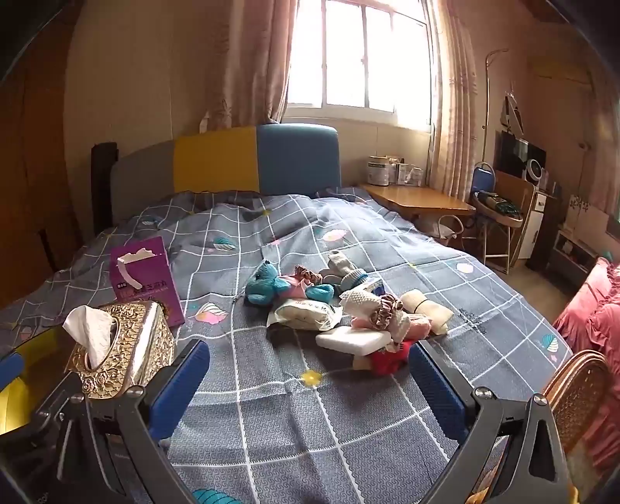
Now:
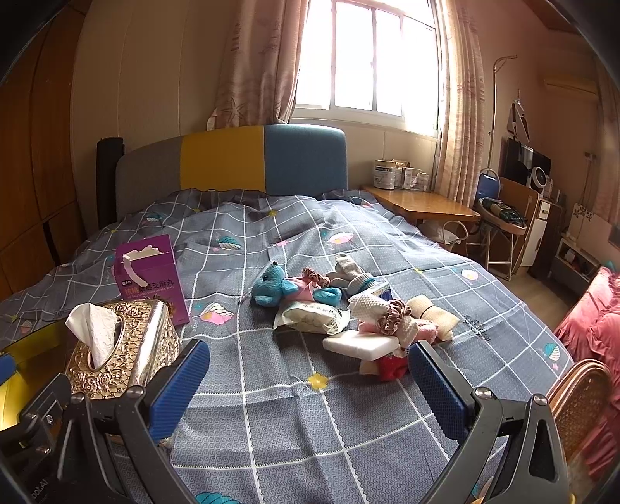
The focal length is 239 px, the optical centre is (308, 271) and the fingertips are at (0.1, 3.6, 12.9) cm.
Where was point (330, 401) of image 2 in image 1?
[323, 397]
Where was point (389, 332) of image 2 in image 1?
[381, 326]
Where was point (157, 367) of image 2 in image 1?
[151, 366]
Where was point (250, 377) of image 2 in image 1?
[244, 375]
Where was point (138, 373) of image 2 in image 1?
[133, 372]
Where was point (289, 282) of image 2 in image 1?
[281, 280]
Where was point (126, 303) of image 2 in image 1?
[121, 305]
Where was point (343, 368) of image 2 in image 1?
[337, 364]
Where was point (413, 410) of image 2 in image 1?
[407, 405]
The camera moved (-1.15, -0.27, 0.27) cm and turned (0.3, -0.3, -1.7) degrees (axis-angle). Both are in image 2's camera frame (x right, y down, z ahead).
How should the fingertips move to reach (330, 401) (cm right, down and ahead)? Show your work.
In image 1: (323, 397)
Lens distortion: too large to triangulate
Depth by eye ≈ 26.6 cm
Right of the camera ≈ 2.8 cm
Down from the camera ≈ 16.3 cm
From the fingertips = (right, down, depth) − fingertips = (2.8, 16.3, 26.6) − (0.1, 3.6, 12.9) = (2.7, 12.7, 13.7) cm
Would the fingertips close on that exact spot? no
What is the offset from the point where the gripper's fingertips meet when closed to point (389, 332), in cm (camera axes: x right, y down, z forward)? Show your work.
In image 1: (381, 326)
Lens distortion: small
Corrected for the turn = (381, 326) rotated by (-0.3, 0.3, 1.7) degrees = (381, 330)
Parallax in x = 381 − 389 = -8 px, too small to triangulate
Depth by eye ≈ 29.6 cm
Right of the camera ≈ 10.8 cm
Down from the camera ≈ 8.0 cm
From the fingertips = (right, down, depth) − fingertips = (10.8, 8.0, 29.6) − (0.1, 3.6, 12.9) = (10.7, 4.4, 16.7) cm
Would the fingertips close on that exact spot? no
